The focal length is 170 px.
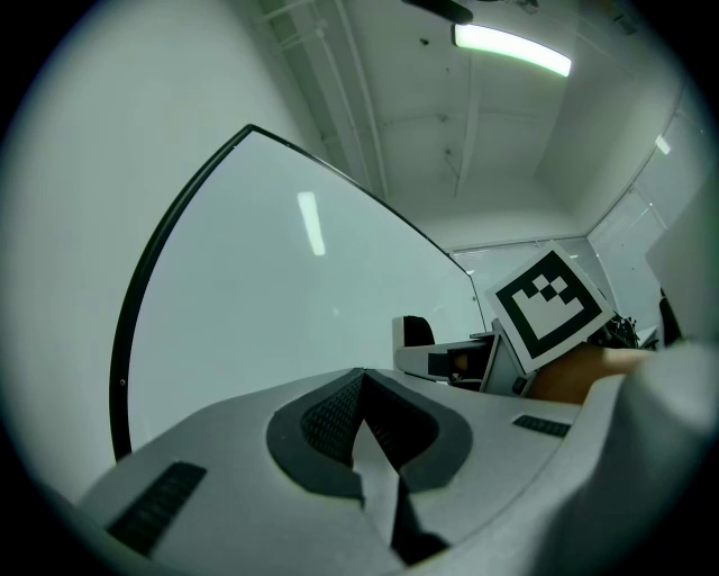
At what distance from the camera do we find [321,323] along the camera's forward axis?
0.702 feet

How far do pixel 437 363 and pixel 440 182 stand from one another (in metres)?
2.848

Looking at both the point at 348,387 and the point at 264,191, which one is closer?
the point at 348,387

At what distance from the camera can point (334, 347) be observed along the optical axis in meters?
0.213

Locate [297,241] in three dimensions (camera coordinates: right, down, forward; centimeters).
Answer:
(-9.0, -6.4, 23.0)

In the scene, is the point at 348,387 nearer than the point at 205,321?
Yes

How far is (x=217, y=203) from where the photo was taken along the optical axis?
16.5 centimetres

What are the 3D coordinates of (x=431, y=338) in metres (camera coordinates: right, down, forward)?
(0.090, 0.065, 0.199)

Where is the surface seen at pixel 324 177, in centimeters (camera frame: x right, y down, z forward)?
(-7.8, -23.4, 32.3)

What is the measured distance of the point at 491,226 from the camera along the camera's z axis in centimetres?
183.3

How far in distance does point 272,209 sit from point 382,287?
229 mm

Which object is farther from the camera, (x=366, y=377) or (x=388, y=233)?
(x=388, y=233)

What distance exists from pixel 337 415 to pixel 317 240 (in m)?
0.235

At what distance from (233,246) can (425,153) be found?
8.314 ft

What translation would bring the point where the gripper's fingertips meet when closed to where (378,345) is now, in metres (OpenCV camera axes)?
(0.020, 0.043, 0.154)

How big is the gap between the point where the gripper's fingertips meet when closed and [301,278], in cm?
15.0

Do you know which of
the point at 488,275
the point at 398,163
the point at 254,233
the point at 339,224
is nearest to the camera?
the point at 254,233

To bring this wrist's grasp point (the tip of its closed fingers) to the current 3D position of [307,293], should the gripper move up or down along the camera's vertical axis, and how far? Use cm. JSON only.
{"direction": "up", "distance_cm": 4.5}

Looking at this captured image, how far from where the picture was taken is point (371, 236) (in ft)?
1.170

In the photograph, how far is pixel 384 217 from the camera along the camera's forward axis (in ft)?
1.416

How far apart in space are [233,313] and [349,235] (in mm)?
231

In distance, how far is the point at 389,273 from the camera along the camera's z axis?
0.353 m

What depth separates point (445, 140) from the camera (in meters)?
1.591

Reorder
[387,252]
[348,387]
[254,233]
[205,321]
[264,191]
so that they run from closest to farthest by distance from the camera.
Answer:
[348,387] < [205,321] < [254,233] < [264,191] < [387,252]

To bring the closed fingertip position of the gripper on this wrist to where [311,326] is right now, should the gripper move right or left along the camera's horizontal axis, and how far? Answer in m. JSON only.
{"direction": "left", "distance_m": 0.068}

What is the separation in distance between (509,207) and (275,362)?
3013mm

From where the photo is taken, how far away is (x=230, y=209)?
176mm
